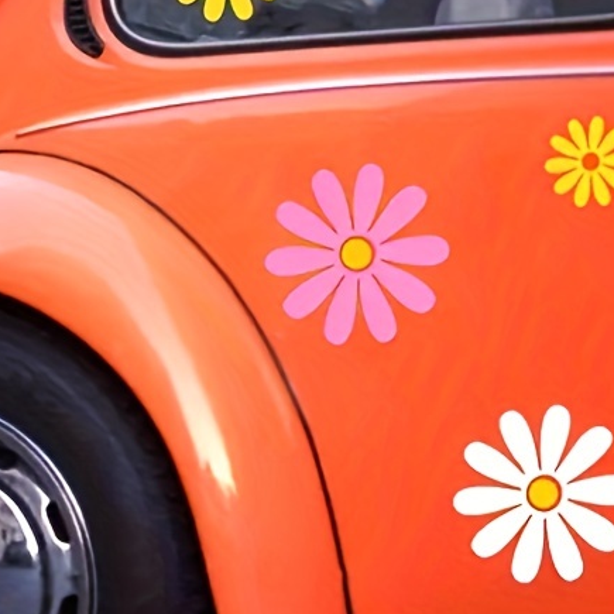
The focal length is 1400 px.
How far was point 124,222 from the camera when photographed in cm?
223

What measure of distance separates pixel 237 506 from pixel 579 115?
78cm

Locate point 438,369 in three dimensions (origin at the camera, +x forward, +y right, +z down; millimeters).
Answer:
(2124, 198, 94)

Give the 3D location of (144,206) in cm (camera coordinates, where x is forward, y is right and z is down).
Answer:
(226, -26, -16)

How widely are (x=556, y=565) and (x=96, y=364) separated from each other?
79cm

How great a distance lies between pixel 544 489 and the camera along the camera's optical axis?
2.09 m

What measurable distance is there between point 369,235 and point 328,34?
35 centimetres

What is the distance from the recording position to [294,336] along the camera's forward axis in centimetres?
218

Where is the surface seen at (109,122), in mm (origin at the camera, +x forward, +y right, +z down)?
(2328, -332, -311)

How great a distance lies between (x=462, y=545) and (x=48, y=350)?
0.73 metres

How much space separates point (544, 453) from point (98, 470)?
699mm

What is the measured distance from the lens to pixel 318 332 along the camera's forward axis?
7.12ft

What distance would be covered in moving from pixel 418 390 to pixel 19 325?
0.68m

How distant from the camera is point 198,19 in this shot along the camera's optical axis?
233 centimetres

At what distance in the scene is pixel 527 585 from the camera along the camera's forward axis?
2.11 metres

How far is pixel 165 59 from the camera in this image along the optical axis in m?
2.33

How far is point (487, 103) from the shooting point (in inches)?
82.4

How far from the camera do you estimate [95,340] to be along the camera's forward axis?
219 cm
